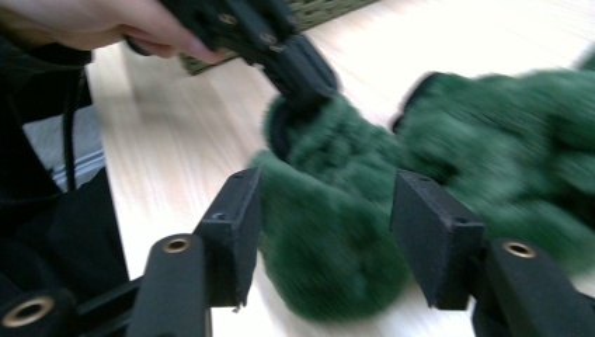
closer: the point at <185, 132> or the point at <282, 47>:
point at <282, 47>
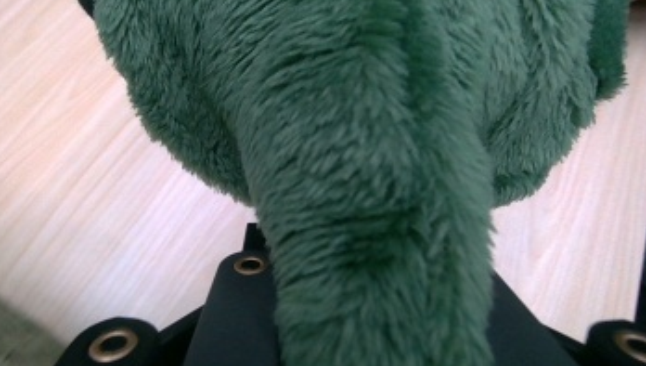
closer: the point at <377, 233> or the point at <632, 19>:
point at <377, 233>
